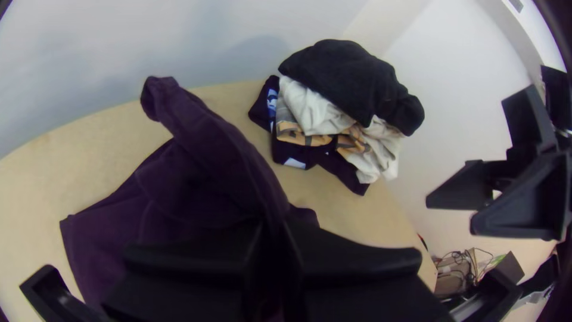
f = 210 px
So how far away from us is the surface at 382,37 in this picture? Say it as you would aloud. Ninety-four centimetres.
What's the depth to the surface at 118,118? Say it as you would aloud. Twenty-four centimetres.
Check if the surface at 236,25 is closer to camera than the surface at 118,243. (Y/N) N.
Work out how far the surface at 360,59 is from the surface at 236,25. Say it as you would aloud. Twenty-six centimetres.
